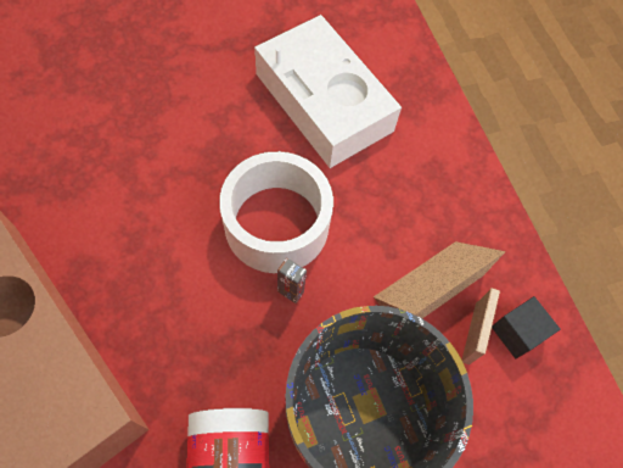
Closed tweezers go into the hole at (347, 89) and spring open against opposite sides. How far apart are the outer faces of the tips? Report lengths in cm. 3.9
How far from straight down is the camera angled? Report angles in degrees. 24
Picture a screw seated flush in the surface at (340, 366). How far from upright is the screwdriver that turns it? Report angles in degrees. 0
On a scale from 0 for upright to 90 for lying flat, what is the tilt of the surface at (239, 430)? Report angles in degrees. 71
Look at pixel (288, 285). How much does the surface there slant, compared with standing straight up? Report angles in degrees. 0
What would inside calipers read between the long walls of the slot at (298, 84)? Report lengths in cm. 1.2
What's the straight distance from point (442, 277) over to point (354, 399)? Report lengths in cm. 12.2
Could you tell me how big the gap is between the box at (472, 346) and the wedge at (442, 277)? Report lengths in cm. 1.6
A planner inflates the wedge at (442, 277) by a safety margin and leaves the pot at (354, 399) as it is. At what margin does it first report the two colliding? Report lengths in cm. 1.5
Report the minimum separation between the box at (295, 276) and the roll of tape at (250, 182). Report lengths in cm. 0.7
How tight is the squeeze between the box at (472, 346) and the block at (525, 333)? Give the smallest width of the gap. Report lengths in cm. 1.0
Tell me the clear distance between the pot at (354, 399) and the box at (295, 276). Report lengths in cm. 4.5
